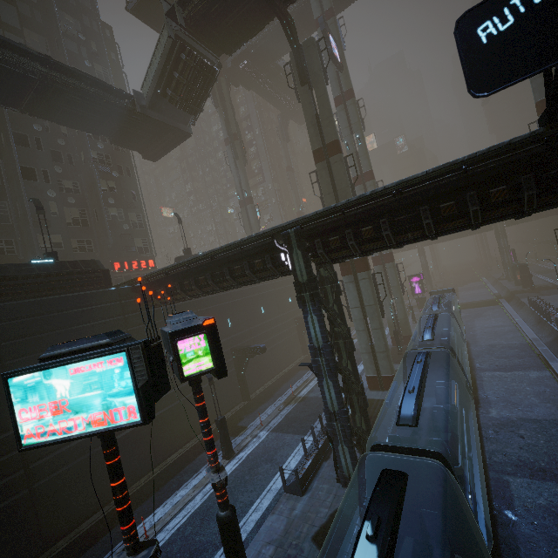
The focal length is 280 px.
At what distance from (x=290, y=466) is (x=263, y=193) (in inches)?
2102

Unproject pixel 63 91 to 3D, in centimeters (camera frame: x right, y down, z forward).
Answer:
(-1505, -1304, 1945)

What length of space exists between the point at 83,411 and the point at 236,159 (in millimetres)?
38290

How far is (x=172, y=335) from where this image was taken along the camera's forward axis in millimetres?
6582

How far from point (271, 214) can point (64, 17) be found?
3921cm

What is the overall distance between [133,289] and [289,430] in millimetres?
14052

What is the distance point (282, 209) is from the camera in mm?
58156

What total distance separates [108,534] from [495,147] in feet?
71.6

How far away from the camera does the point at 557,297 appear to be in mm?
34656

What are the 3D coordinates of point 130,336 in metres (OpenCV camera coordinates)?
(-3.27, 1.26, 6.13)

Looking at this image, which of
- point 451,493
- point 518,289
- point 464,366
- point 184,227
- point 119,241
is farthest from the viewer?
point 184,227

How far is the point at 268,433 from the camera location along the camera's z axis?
1892 centimetres

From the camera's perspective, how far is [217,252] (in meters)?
14.7

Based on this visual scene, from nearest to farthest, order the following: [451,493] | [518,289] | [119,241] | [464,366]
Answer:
[451,493] < [464,366] < [119,241] < [518,289]

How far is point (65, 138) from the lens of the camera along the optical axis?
28.2m

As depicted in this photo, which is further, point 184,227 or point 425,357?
point 184,227

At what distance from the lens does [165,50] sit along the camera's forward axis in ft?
69.9

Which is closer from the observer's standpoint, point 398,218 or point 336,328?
point 398,218

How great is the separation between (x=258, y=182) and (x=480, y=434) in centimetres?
5576

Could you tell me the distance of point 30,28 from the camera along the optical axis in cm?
2750

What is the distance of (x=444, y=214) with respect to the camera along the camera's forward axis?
9.21 meters

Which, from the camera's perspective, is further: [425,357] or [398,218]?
[425,357]

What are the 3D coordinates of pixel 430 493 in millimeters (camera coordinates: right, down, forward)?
(3753, 5332, 6922)
